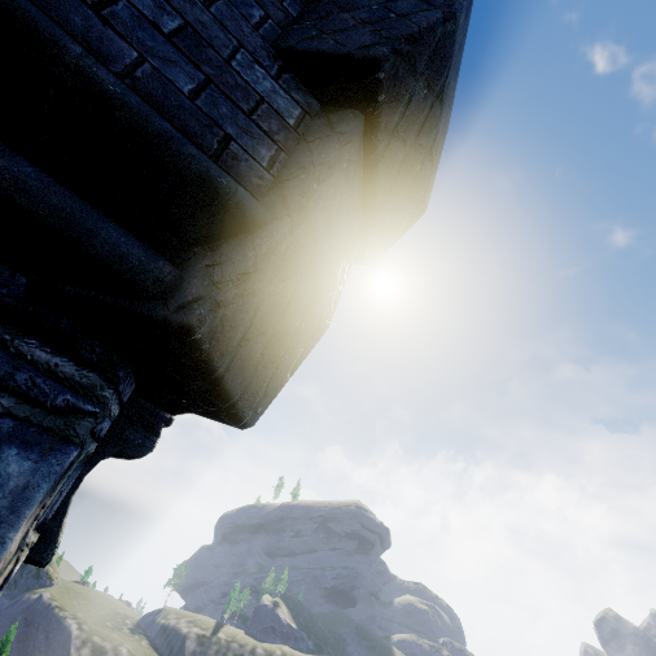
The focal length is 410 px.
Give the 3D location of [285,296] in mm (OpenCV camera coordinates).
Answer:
(-173, -134, 1686)

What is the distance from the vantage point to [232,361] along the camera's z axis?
1561mm

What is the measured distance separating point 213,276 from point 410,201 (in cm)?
179

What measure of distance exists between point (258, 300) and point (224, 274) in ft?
0.58

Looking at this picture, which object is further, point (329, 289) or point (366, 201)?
point (366, 201)

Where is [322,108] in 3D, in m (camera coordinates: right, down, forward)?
(-0.03, -1.06, 1.94)

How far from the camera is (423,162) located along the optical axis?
2.58 metres

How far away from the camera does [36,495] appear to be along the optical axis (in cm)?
146

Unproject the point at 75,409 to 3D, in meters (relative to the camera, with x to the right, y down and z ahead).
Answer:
(-0.93, 0.29, 1.56)

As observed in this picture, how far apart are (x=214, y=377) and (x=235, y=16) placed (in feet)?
5.05

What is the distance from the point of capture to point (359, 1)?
2.04 m

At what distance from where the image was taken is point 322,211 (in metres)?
1.65

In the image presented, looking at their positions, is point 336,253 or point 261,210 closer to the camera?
point 261,210

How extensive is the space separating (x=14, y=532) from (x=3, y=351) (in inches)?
23.2

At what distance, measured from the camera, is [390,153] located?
7.17 feet

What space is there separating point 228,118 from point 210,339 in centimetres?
88

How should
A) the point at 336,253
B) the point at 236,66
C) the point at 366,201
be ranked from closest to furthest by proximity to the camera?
1. the point at 236,66
2. the point at 336,253
3. the point at 366,201

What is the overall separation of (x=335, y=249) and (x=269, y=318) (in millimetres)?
568

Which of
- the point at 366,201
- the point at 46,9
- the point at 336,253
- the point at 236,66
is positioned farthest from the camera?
the point at 366,201

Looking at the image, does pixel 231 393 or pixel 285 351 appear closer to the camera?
pixel 231 393

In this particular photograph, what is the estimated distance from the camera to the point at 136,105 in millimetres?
1272

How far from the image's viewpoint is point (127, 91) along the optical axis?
49.8 inches

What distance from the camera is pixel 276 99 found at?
5.80 feet
